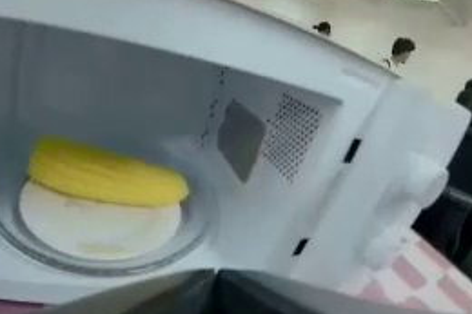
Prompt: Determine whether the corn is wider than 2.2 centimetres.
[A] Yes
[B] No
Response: A

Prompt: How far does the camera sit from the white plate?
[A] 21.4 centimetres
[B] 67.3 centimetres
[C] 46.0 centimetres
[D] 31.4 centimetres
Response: A

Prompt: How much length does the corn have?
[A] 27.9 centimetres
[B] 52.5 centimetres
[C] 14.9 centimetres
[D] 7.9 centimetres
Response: C

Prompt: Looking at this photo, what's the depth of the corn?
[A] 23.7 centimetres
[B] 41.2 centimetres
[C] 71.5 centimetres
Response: A

